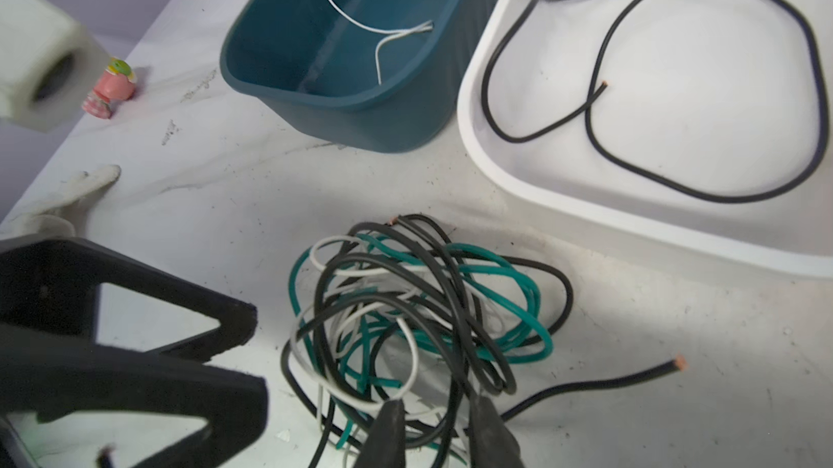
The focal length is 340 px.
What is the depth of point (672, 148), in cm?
17.9
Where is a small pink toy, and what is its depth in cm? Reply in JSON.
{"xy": [117, 82], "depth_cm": 35.9}
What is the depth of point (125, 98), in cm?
37.3
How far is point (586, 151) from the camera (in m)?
0.192
